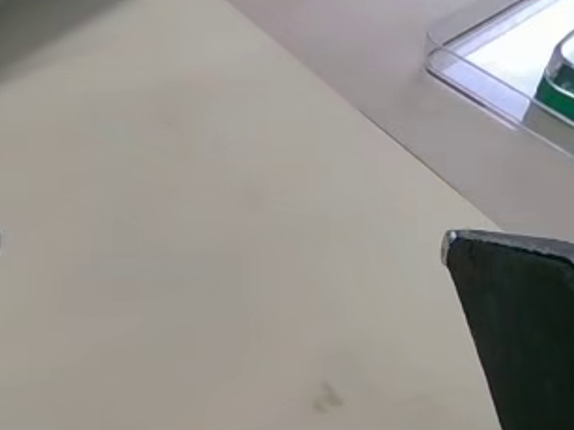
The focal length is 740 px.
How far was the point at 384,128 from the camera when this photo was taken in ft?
1.177

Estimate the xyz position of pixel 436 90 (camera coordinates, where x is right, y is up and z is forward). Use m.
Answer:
(0.073, 0.061, 0.381)

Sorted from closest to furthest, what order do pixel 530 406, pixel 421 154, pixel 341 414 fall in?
pixel 530 406, pixel 341 414, pixel 421 154

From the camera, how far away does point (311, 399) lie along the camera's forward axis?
10.07 inches

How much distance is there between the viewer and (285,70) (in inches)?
15.18

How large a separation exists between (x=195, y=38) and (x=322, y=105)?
0.084m

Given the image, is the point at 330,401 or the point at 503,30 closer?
the point at 330,401

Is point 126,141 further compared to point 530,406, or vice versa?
point 126,141

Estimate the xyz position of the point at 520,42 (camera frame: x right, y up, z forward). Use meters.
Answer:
(0.122, 0.091, 0.412)

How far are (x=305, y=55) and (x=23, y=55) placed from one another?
0.150 meters

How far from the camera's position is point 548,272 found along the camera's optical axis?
8.4 centimetres

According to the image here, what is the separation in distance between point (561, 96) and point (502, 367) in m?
0.304

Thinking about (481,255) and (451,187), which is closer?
(481,255)

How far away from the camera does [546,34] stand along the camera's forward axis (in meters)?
0.419

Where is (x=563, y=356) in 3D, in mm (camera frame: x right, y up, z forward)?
(28, -15, 81)

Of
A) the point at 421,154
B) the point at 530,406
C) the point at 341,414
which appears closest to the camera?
the point at 530,406

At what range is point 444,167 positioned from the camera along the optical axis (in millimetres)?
343

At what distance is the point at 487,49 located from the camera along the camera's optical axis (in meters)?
0.406

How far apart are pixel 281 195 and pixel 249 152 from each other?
3.0 centimetres

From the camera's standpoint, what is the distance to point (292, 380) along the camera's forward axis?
0.260m

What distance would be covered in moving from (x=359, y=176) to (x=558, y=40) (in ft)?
0.513

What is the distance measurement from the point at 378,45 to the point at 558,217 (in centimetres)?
13.6

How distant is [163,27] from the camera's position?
403mm
